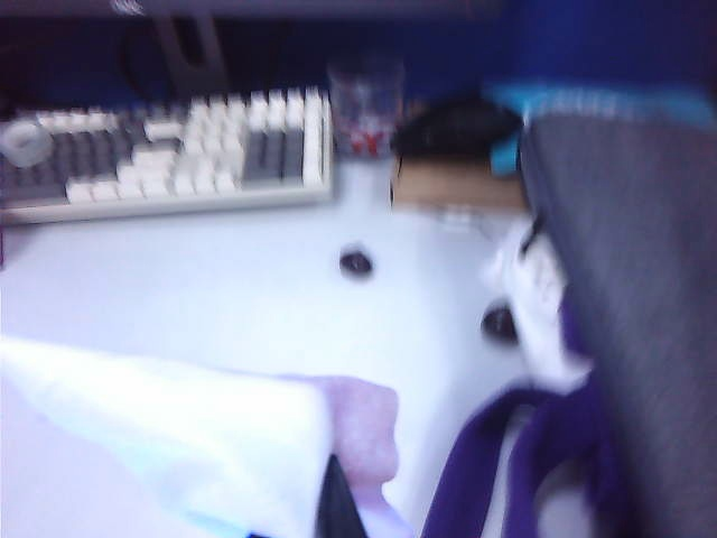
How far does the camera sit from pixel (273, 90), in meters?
0.612m.
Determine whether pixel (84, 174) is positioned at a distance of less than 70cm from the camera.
Yes.
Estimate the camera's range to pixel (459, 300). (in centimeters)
40.5cm.
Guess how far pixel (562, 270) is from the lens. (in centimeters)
31.1cm.
